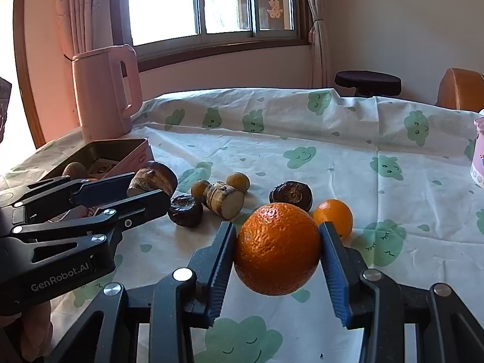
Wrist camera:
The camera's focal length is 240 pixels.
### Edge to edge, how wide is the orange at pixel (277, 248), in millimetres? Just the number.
38

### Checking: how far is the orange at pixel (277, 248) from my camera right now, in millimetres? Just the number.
95

